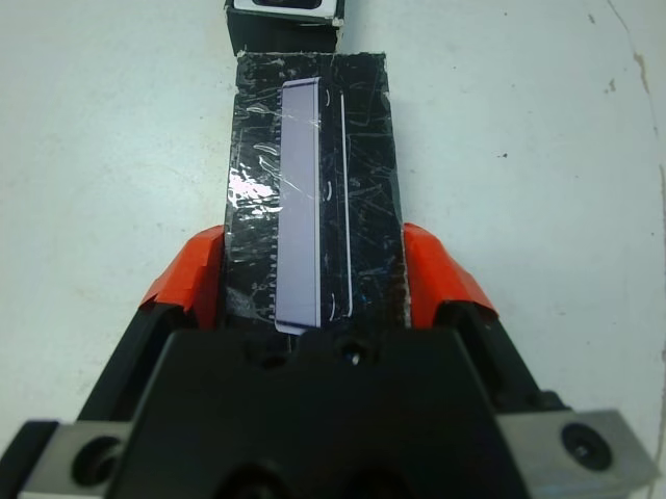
[request] Which is the more distant of the point at (566, 130) and the point at (365, 278)? Tell me briefly.
[reply] Looks like the point at (566, 130).
[request] Range to the point at (445, 116) (cm)? Tell me briefly.
[reply] It's 14.1 cm away.
[request] Depth estimate for the point at (650, 252), please. (in cm) Tell me briefly.
[reply] Somewhere near 12.4 cm.
[request] Straight-line distance, the point at (34, 142) to the point at (650, 252) (cm)? Tell me briefly.
[reply] Around 26.4 cm.
